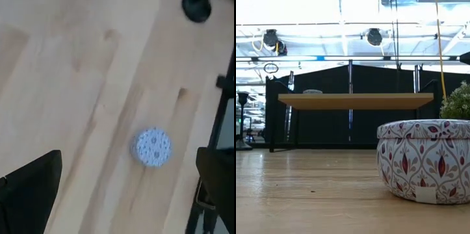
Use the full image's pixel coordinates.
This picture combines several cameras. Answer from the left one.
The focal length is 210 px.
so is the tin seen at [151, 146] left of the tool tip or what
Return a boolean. False
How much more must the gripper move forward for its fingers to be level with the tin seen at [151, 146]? About 19.8 centimetres along the axis.
